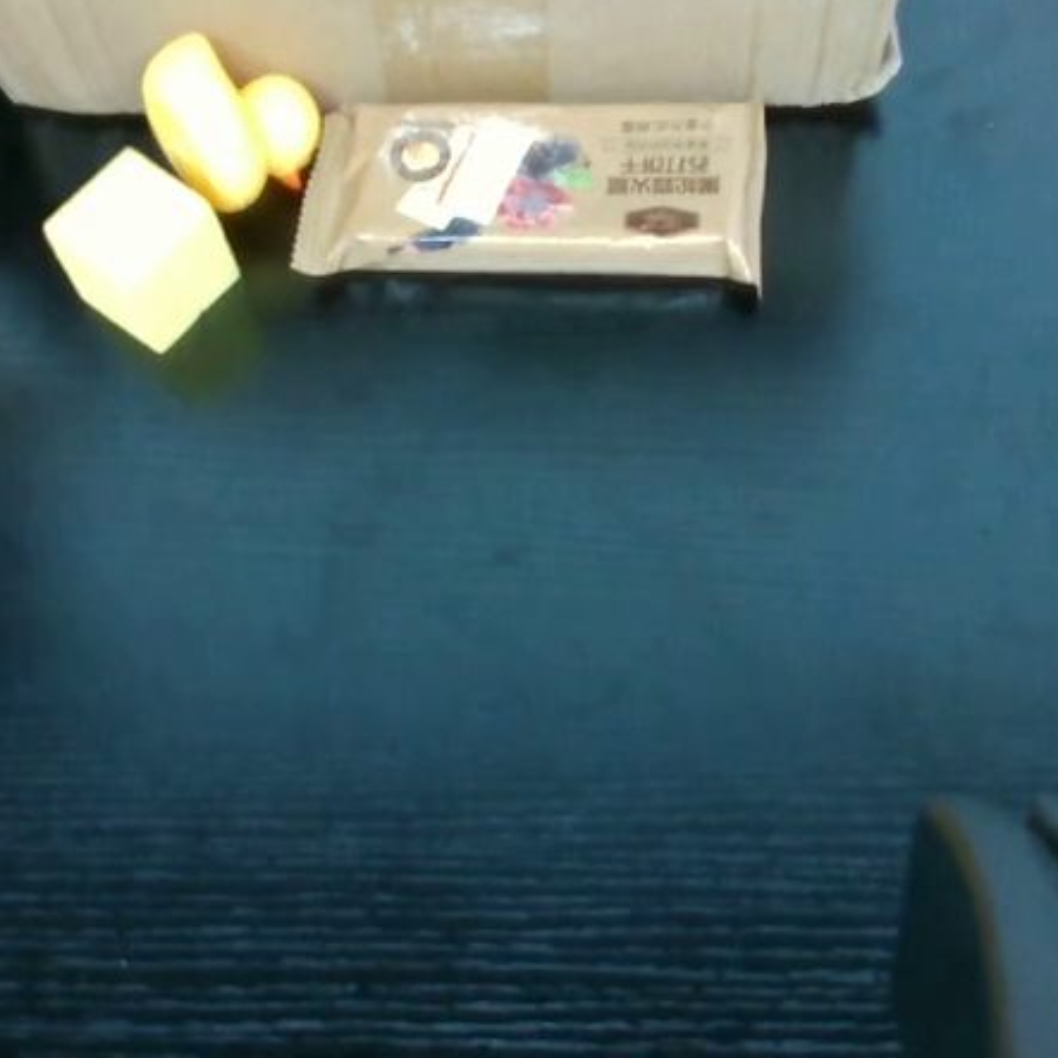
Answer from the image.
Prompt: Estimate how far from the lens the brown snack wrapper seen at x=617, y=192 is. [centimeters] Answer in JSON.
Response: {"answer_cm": 42.1}

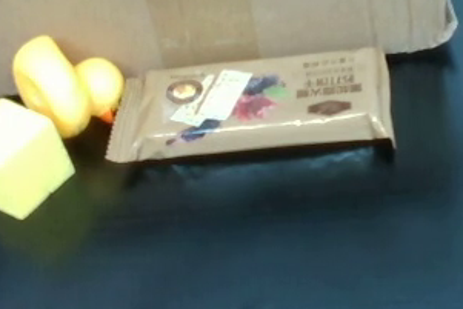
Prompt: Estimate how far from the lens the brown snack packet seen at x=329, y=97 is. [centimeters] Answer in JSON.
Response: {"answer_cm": 44.7}

